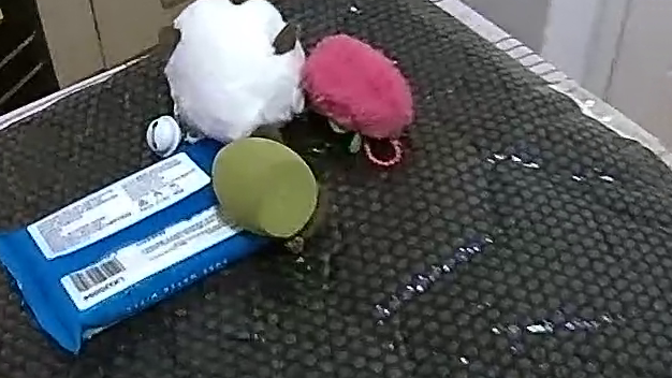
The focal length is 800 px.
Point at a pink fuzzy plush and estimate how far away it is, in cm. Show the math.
Location: (362, 84)
Endpoints: (305, 61), (414, 115)
Apparent span = √((414 − 305)² + (115 − 61)²) = 122 px
Physical span ≈ 6.2 cm
Depth = focal length × physical span / apparent span = 800 × 6.2 / 122 = 40.7 cm
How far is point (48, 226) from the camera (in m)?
0.347
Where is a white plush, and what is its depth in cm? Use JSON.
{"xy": [233, 66], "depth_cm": 38.1}
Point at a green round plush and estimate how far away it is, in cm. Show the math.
Location: (265, 186)
Endpoints: (211, 178), (320, 197)
Apparent span = √((320 − 211)² + (197 − 178)²) = 111 px
Physical span ≈ 4.9 cm
Depth = focal length × physical span / apparent span = 800 × 4.9 / 111 = 35.3 cm
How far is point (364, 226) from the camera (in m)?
0.384
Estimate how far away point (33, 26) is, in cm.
87.4
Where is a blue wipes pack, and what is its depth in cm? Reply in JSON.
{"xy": [126, 237], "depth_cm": 34.9}
